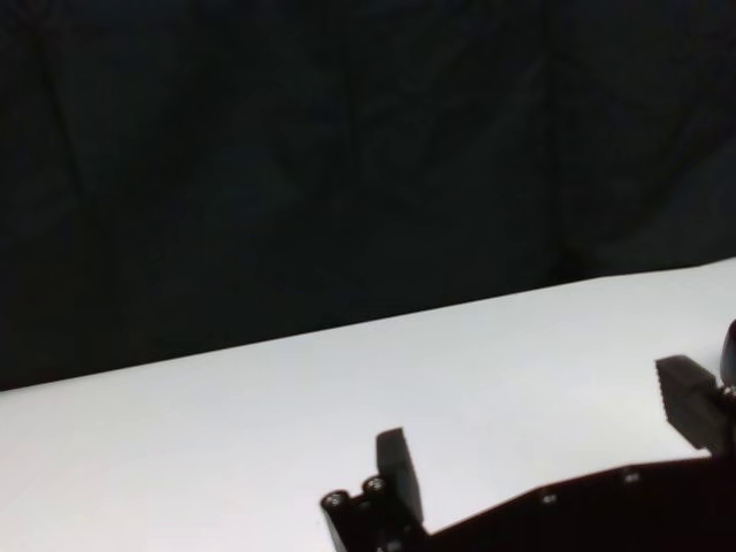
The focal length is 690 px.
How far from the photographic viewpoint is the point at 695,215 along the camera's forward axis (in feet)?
1.93

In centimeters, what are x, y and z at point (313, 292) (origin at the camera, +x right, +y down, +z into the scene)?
(-5.2, 0.3, 57.2)

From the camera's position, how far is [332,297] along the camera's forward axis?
577 mm

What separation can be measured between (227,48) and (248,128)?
0.185 ft

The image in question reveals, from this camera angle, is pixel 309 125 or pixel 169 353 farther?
pixel 169 353

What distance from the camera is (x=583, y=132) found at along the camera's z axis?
1.887ft

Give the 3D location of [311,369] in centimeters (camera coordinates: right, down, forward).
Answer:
(-4.9, 6.0, 51.3)

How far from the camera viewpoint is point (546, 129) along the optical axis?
574mm

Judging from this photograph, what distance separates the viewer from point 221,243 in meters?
0.54

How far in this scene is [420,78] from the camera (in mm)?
524

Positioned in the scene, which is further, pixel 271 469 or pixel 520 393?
pixel 520 393

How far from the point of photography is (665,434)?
1.164ft

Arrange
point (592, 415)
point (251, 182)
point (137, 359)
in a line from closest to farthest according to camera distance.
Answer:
point (592, 415) → point (251, 182) → point (137, 359)

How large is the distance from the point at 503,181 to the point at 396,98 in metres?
0.12

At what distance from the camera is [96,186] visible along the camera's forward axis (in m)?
0.51

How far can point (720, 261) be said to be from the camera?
1.960 feet

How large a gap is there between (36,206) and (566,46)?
42.2cm

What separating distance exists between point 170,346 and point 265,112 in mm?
205

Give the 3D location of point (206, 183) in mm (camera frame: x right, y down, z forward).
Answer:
(-129, -80, 527)

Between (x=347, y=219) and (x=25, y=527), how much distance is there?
305 millimetres

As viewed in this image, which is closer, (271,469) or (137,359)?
(271,469)

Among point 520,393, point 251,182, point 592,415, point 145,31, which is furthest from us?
point 251,182
